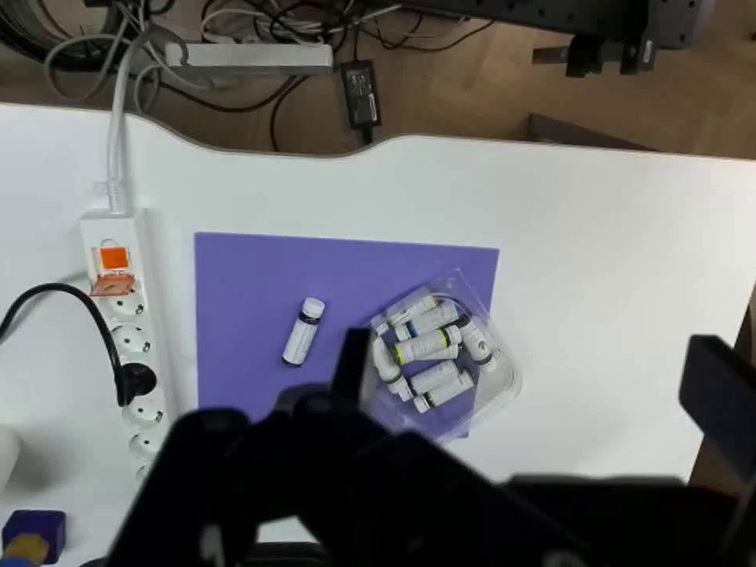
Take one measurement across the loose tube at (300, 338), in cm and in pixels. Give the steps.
Real size ≈ 8.3 cm
Edges: (290, 365), (317, 298)
Size in the image = √((317 - 290)² + (365 - 298)²) = 72 px
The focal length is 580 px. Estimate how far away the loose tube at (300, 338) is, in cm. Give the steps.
Depth = focal length × real size / size in the image = 580 × 8.3 / 72 = 66.9 cm
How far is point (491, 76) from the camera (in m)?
1.345
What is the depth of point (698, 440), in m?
0.853
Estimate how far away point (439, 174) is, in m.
0.610
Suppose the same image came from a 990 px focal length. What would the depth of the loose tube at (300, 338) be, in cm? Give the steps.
Depth = focal length × real size / size in the image = 990 × 8.3 / 72 = 114.1 cm
